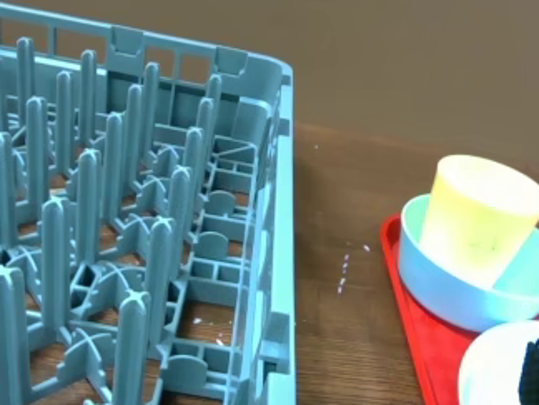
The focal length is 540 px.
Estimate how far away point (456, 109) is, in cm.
61.9
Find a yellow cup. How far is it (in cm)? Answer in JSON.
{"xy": [486, 209], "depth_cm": 34.5}
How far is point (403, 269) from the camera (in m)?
0.39
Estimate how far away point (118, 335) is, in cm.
21.5
